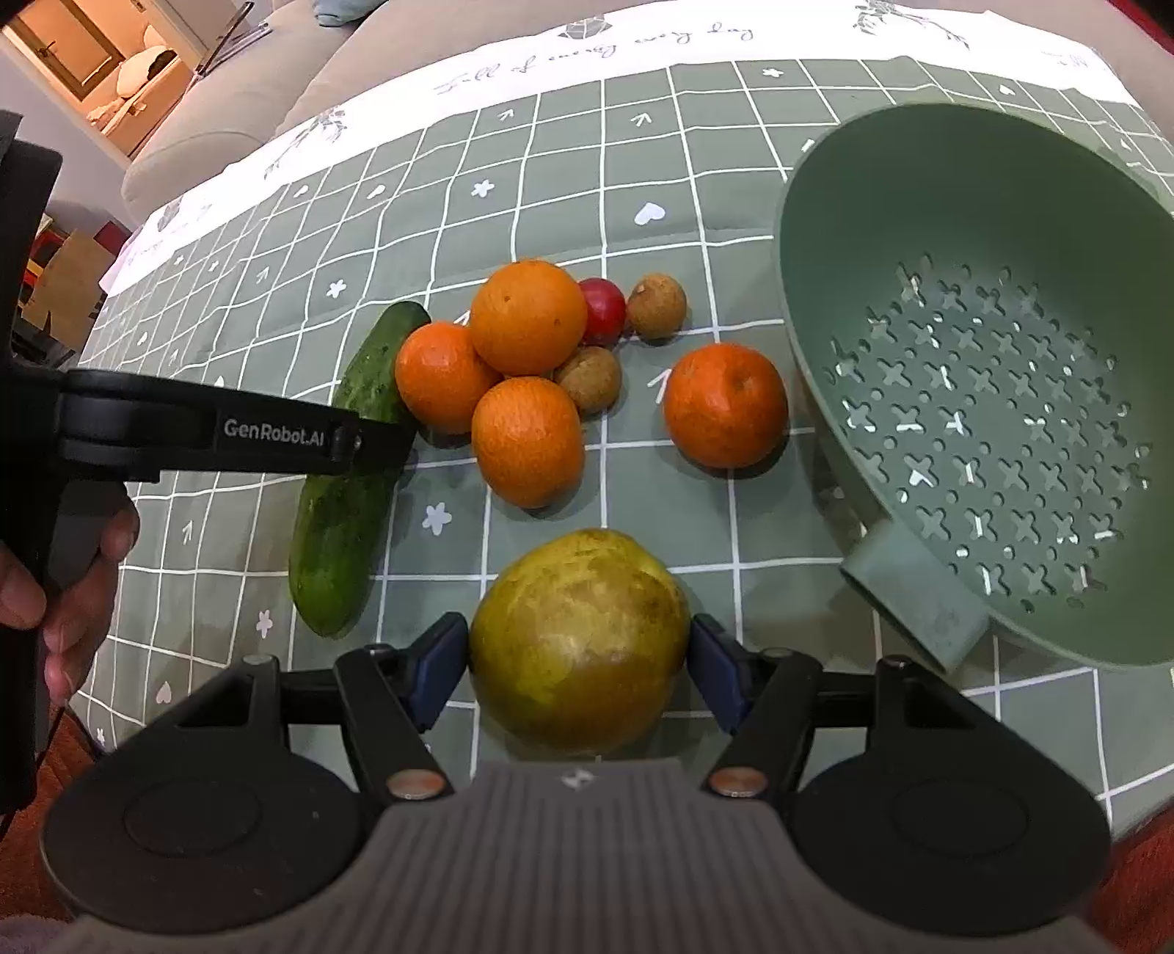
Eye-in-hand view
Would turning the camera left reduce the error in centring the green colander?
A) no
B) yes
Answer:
A
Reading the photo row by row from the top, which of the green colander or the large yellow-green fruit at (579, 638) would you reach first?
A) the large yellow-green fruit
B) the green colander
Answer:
B
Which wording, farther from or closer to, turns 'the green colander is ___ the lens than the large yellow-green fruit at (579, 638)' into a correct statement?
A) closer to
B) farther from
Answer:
B
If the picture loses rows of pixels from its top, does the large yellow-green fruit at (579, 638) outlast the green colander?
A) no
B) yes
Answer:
B
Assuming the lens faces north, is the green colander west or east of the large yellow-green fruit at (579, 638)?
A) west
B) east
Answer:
B
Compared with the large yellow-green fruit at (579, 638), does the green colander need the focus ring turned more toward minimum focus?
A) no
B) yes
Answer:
A
